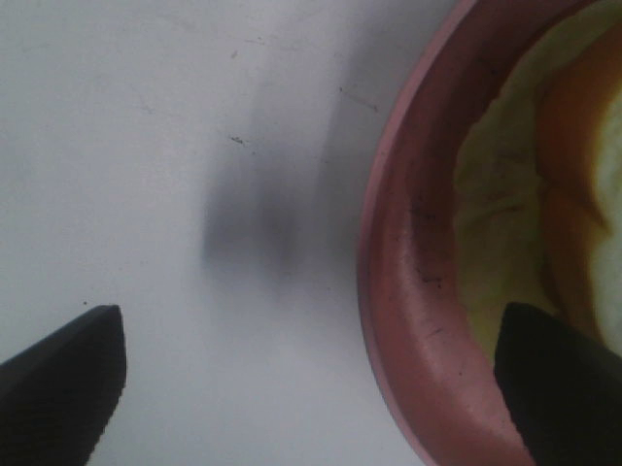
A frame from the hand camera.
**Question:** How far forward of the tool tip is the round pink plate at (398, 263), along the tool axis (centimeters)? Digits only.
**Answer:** 3.8

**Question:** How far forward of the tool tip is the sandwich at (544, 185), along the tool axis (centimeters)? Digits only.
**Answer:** 1.4

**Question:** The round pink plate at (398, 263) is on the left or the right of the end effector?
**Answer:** right

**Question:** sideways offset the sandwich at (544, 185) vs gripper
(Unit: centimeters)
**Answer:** right: 5.9

